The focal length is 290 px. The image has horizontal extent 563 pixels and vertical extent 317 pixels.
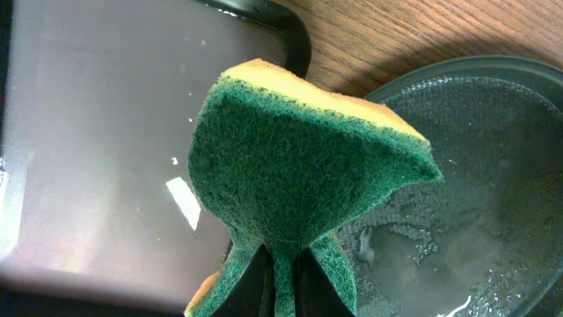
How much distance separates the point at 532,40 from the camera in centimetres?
23.4

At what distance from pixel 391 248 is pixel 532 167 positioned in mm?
153

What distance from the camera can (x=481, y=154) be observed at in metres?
0.255

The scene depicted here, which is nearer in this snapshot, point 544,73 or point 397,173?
point 397,173

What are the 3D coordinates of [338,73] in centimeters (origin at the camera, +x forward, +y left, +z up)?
(21.9, -4.2, 6.5)

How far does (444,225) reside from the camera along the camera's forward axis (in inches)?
10.79

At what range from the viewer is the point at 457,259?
29.0cm

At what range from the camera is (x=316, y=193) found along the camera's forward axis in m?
0.078

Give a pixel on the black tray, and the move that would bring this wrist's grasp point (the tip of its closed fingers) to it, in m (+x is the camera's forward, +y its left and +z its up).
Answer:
(476,176), offset (0.167, -0.179, 0.018)

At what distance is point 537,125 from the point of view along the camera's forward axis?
0.253m

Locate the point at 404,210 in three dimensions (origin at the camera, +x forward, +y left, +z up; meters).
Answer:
(0.262, -0.111, -0.048)

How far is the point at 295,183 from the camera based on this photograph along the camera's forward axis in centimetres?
7.7

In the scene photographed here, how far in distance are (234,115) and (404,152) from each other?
45 mm

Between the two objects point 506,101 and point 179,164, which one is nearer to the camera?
point 179,164

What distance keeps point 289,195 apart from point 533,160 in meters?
0.299

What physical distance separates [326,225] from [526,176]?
290 millimetres

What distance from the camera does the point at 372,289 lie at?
11.21 inches

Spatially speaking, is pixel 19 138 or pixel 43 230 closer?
pixel 19 138
